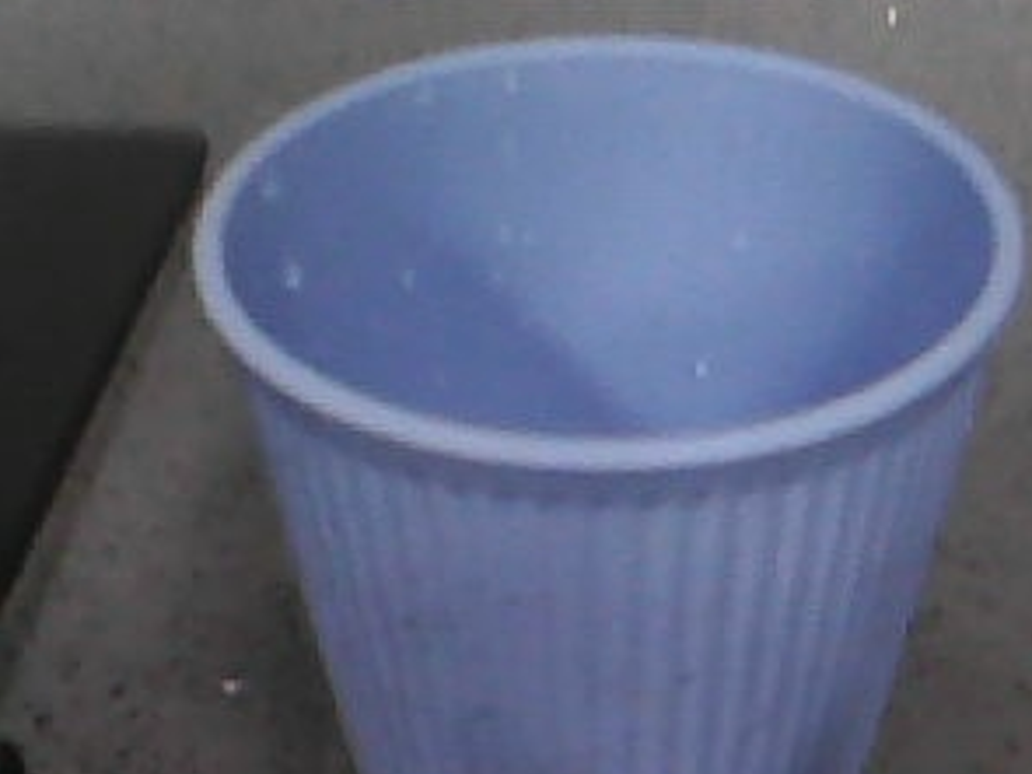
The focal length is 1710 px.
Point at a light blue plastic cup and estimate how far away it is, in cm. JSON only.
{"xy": [613, 330], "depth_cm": 21.6}
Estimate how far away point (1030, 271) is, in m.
0.367
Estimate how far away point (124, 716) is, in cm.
25.9
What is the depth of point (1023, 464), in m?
0.310
